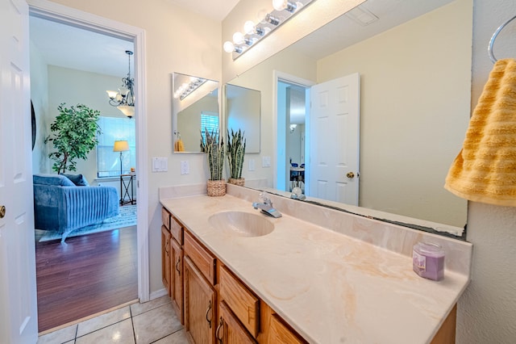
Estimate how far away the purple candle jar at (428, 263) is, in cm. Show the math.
Edges: (429, 242), (429, 279)
Real span ≈ 11.6 cm
Span in pixels = 279 − 242 = 37 px
Focal length ≈ 220 px
Distance from the camera = focal length × real span / span in pixels = 220 × 11.6 / 37 = 69.0 cm
